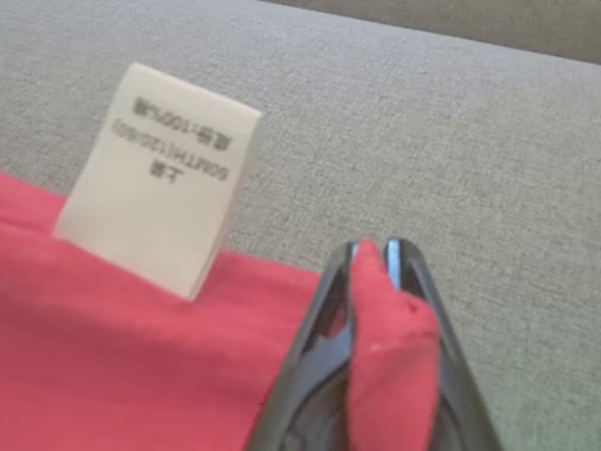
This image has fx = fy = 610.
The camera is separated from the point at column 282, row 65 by 0.28 m.
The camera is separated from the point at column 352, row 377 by 0.07 m.
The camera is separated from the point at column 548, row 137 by 0.23 m.
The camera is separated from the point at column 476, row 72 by 0.28 m.
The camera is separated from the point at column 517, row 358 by 0.16 m.
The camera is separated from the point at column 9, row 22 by 0.32 m.
